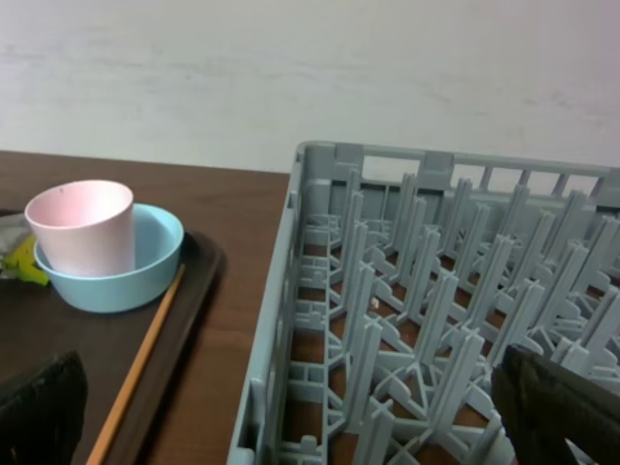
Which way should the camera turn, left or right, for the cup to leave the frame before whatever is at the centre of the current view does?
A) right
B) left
A)
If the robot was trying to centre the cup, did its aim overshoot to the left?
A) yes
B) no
B)
